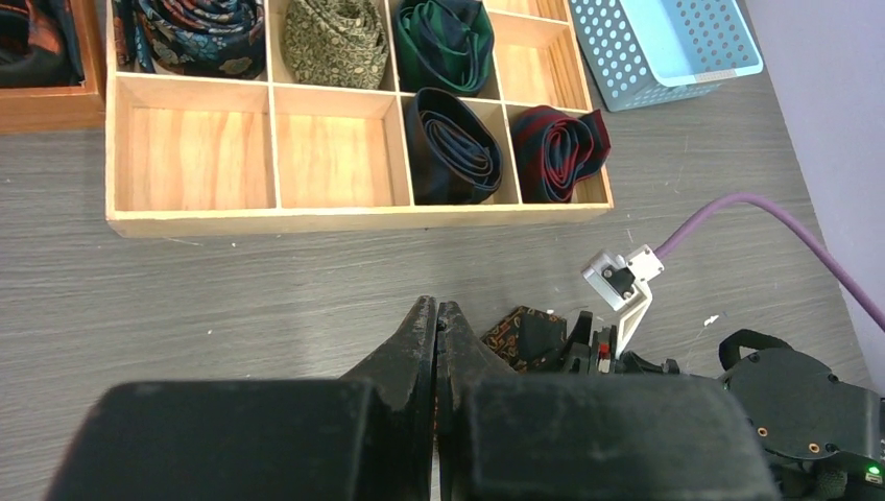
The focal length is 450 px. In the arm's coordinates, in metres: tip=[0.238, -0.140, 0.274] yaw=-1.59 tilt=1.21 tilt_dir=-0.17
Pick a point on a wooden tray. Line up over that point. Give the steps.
Wooden tray: at (41, 109)
Spot straight below the gripper: (327, 361)
Error right in the image ≈ -0.217 m
Error up in the image ≈ 0.166 m
Image right, in the arm's axes = (cos(yaw), sin(yaw)) = (cos(-1.59), sin(-1.59)) = (-0.019, -1.000)
Image up, in the arm's axes = (-sin(yaw), cos(yaw)) = (1.000, -0.019)
Move = error right × image right + error up × image up = -0.217 × (-0.019, -1.000) + 0.166 × (1.000, -0.019) = (0.170, 0.214) m
Target = tip + move = (0.238, -0.140) + (0.170, 0.214) = (0.408, 0.074) m
Distance to move = √(0.170² + 0.214²) = 0.273 m
Lined up before the move (within 0.02 m)? 0.273 ≥ 0.02, so no
